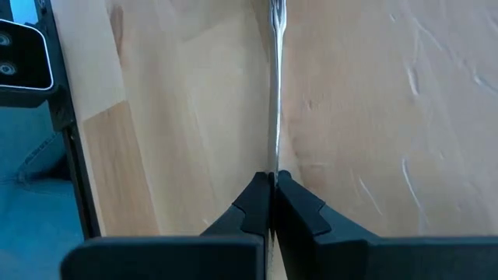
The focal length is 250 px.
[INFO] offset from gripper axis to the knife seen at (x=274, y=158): right: 0.1 cm, up: 0.7 cm
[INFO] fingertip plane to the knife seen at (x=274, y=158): 1.1 cm
